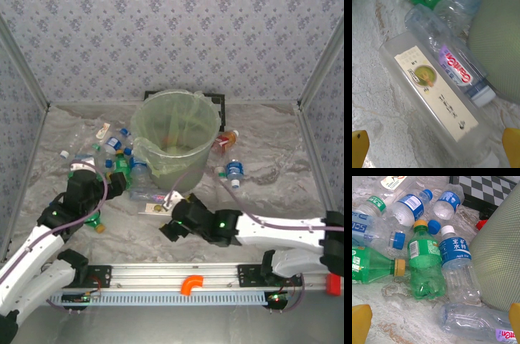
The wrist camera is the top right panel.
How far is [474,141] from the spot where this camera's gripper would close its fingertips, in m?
0.073

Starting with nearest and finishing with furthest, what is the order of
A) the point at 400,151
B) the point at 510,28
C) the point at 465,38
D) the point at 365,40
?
the point at 510,28, the point at 400,151, the point at 365,40, the point at 465,38

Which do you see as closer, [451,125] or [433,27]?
[451,125]

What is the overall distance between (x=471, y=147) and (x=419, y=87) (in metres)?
0.087

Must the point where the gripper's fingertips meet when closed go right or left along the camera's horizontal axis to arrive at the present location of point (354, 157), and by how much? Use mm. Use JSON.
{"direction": "left", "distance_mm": 47}

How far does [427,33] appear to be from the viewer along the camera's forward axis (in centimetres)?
20.1

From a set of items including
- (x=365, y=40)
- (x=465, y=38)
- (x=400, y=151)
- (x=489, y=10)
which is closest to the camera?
(x=489, y=10)

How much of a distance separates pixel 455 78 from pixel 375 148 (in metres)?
0.144

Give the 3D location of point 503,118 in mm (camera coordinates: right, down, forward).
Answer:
(107, 55, 217)

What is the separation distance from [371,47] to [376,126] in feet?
0.436

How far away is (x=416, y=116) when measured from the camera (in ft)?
0.666

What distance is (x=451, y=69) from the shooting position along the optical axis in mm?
183

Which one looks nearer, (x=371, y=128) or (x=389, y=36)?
(x=371, y=128)

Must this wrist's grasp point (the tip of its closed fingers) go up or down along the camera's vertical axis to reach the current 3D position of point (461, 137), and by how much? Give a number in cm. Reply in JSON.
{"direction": "down", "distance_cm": 2.2}

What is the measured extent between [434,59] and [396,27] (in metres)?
0.127

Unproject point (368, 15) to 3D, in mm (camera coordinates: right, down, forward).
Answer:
(-128, -129, 254)

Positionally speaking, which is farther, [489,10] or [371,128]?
[371,128]

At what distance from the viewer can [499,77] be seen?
193 millimetres

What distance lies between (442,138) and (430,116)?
2.8 cm

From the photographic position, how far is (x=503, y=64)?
0.565 ft

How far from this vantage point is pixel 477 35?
7.90 inches

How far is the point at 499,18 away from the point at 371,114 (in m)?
0.203

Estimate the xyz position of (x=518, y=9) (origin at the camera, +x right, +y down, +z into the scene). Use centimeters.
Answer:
(7.2, -6.5, 12.0)

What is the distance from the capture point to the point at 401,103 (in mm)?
207

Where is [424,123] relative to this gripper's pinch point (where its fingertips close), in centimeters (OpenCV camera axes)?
(-1.7, 2.2, 10.8)

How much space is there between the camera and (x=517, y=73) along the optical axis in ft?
0.536

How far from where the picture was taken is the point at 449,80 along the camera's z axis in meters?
0.170
